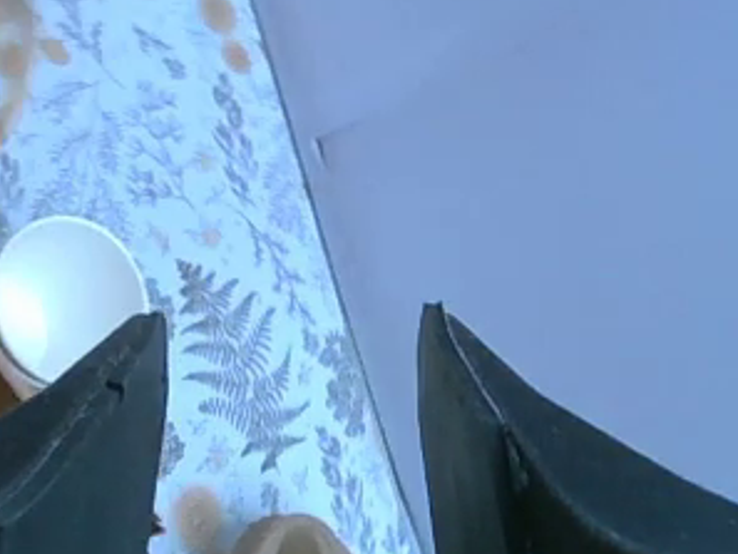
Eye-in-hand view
Q1. Work out which of the spot at <682, 13> and the spot at <31, 453> is closer to the camera.
A1. The spot at <31, 453>.

Q2. Which is nearer to us in this shot, the spot at <649, 31> or the spot at <453, 180>?
A2. The spot at <649, 31>.

Q3. Which of the spot at <701, 274> and the spot at <403, 249> is the camera farther from?
A3. The spot at <403, 249>.

Q4. Depth to the spot at <31, 227>, please.
A4. Around 18.6 inches.

Q5. Tell me how far it is between the spot at <453, 180> and the spot at <31, 453>.
A5. Around 25.3 inches.

Q6. Using depth, how far is the spot at <682, 13> from the spot at <31, 227>?
A6. Around 15.9 inches.

